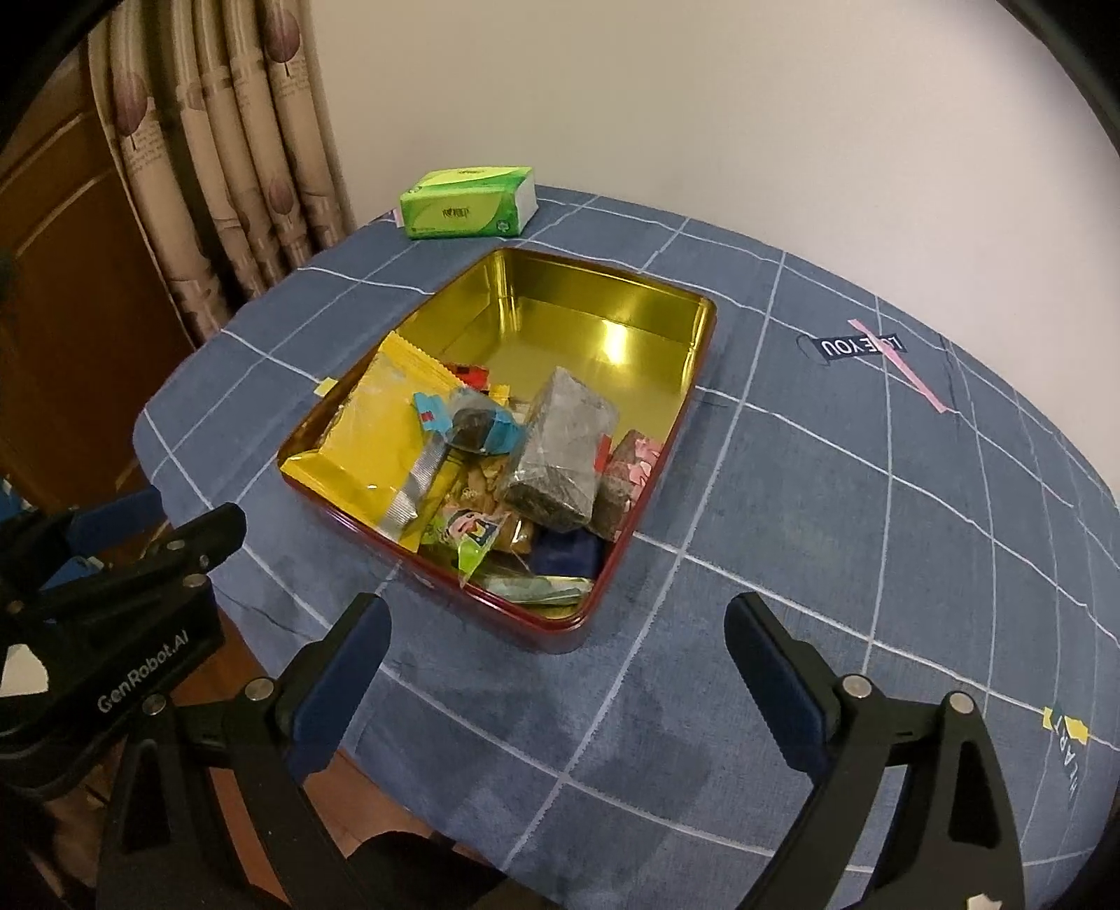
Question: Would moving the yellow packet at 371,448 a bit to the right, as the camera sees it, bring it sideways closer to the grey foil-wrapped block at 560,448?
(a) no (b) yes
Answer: b

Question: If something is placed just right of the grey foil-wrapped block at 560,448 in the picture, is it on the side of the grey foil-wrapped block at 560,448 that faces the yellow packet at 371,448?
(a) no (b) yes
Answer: a

